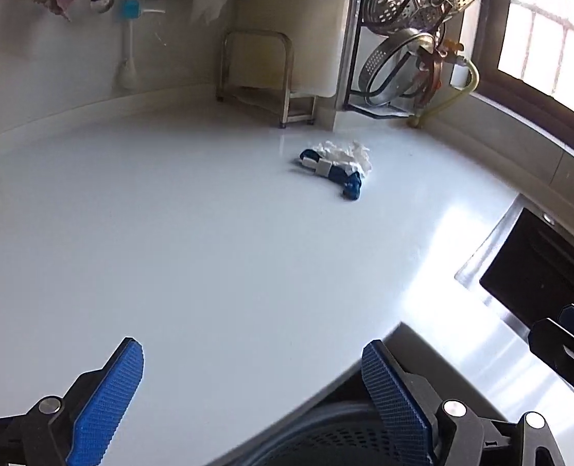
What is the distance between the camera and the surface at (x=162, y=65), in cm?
53.4
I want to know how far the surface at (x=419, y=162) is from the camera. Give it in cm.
51.9
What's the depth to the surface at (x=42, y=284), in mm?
200
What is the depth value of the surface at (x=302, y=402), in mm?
169
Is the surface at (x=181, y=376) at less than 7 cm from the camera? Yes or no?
No
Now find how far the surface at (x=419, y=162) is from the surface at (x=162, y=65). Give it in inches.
20.5
